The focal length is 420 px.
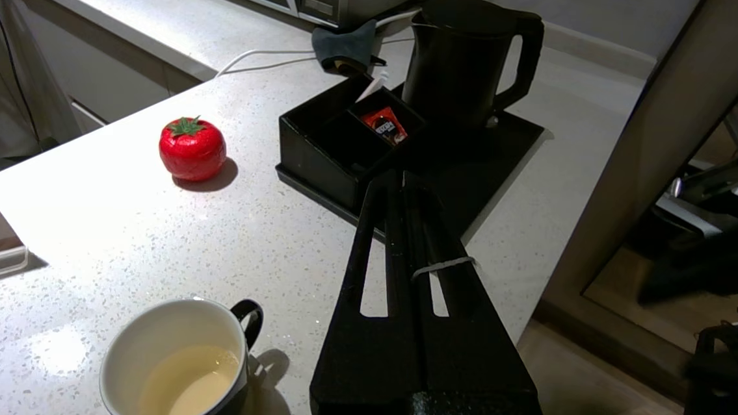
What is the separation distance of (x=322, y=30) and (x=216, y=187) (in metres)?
0.438

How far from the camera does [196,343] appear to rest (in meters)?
0.328

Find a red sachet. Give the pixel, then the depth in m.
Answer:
(386, 125), 0.565 m

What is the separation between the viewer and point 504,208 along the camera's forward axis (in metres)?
0.554

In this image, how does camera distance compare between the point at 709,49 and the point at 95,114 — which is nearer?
the point at 709,49

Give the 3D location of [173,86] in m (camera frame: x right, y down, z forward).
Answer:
(-0.402, -0.250, 0.864)

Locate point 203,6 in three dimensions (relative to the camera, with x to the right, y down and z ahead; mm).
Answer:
(-351, -427, 890)

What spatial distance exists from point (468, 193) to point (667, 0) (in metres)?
0.623

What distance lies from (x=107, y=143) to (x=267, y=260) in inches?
11.58

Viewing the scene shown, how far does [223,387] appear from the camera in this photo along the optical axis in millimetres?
344

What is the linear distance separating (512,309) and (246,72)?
1.845ft

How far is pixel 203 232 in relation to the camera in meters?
0.473

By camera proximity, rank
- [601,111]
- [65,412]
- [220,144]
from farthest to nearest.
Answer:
1. [601,111]
2. [220,144]
3. [65,412]

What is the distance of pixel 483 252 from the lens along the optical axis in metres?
0.497

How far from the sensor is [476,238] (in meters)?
0.511

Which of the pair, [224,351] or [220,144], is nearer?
[224,351]

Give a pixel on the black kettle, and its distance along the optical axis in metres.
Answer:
(460, 60), 0.507 metres

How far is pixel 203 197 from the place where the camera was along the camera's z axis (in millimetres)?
510

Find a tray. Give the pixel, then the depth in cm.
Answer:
[506, 144], 63.7 cm

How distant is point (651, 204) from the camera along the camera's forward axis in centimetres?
98.9
